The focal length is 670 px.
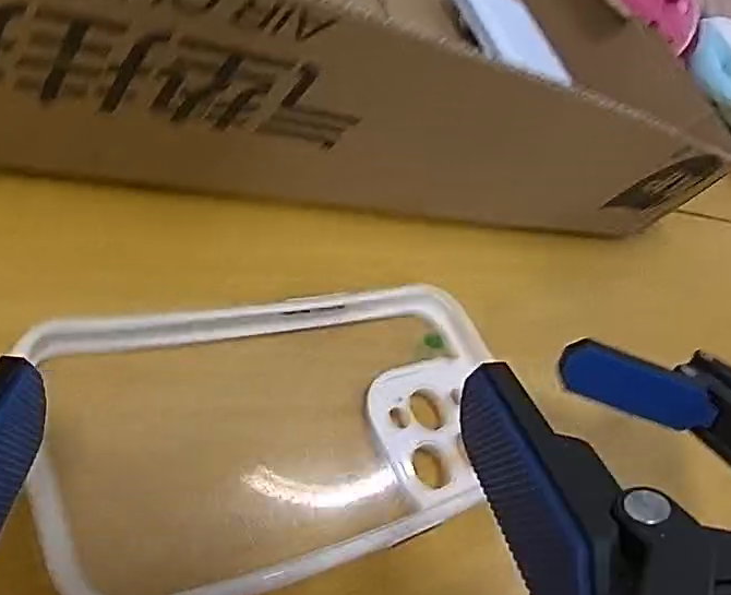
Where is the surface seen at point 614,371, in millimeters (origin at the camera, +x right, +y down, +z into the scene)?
(81, 26, 206)

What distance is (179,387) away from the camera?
171 millimetres

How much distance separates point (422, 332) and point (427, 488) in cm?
5.7

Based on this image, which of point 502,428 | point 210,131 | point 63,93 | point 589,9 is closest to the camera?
point 502,428

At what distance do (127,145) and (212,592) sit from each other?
0.117 m

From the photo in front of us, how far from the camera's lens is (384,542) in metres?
0.189

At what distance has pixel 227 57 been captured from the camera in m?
0.144

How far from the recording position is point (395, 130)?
195 millimetres

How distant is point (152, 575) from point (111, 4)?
5.05 inches

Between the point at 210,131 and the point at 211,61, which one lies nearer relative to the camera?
the point at 211,61

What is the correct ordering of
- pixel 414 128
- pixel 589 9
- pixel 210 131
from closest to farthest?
pixel 210 131 → pixel 414 128 → pixel 589 9

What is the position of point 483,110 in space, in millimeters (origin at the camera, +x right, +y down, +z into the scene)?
(37, -55, 197)

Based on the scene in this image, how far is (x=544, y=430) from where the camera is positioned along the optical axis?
100 millimetres

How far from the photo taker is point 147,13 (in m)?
0.123

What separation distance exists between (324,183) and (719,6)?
69.6cm

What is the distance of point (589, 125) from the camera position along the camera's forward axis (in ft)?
0.738

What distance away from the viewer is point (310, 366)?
0.660 feet

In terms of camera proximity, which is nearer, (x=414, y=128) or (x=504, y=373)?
(x=504, y=373)

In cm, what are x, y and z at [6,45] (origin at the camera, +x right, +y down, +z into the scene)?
(-7.5, -5.1, 11.8)

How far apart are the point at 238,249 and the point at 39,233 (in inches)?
2.45

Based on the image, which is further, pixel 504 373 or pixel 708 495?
pixel 708 495

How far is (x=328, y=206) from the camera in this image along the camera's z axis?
0.778 ft

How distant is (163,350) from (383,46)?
3.81 inches
